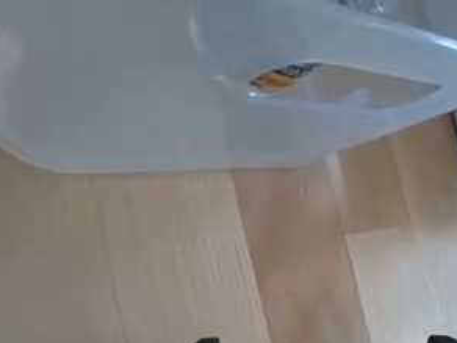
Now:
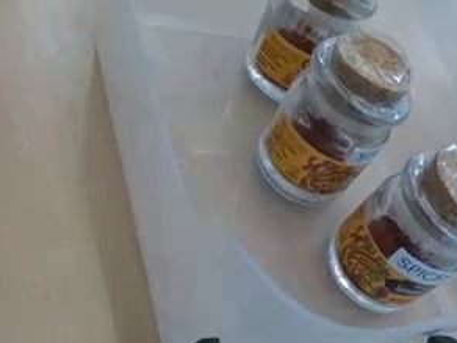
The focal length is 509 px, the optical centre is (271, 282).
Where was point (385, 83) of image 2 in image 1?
out of view
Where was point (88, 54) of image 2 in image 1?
out of view
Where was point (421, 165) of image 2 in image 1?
out of view
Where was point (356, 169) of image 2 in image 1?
out of view
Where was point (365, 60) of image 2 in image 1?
out of view
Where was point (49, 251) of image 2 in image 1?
out of view
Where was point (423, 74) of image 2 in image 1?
out of view
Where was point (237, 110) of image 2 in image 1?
out of view
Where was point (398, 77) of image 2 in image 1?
out of view
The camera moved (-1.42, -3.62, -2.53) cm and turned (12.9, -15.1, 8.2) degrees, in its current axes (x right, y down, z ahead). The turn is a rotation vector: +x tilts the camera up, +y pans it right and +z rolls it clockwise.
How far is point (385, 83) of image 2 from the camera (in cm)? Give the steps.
In image 1: out of view, so can't triangulate
Estimated depth ≈ 16.6 cm
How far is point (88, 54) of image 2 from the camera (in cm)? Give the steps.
In image 1: out of view, so can't triangulate
Estimated depth ≈ 21.8 cm
